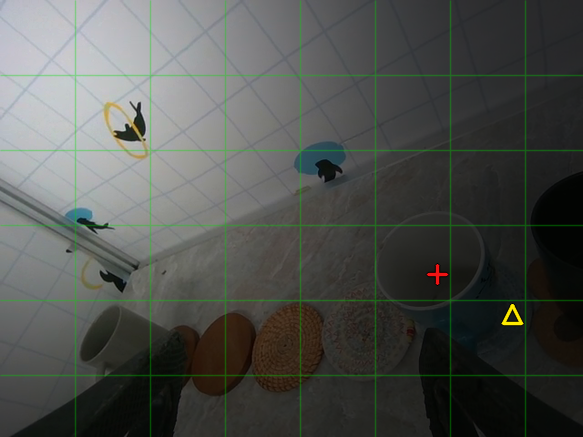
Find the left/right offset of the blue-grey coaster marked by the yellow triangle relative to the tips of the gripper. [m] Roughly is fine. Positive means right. 0.18
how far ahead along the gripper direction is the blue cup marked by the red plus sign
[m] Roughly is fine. 0.20
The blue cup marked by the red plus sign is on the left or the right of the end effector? right
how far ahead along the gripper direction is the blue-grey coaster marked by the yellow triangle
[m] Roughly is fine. 0.17
